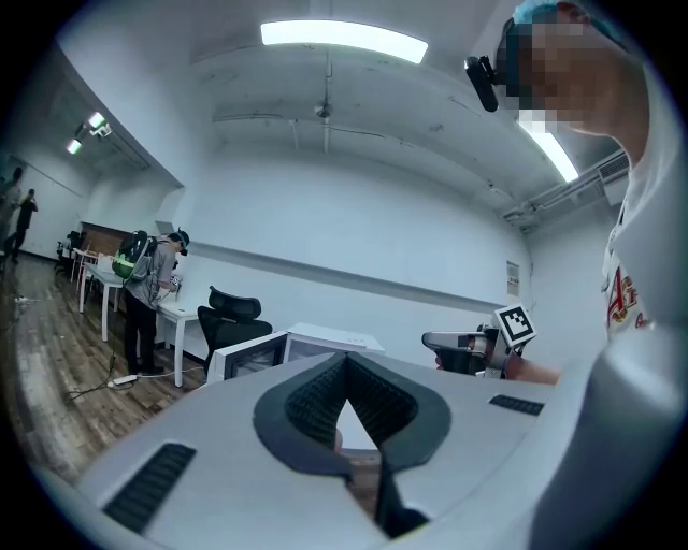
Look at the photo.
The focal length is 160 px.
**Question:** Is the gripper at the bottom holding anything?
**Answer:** No, it doesn't appear to be holding anything.

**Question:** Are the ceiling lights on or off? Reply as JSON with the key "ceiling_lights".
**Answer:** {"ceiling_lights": "on"}

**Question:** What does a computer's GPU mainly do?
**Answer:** Processes graphics and parallel computations

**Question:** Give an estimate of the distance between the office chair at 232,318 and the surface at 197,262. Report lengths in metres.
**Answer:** 1.48 meters

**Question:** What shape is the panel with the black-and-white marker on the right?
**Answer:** Square

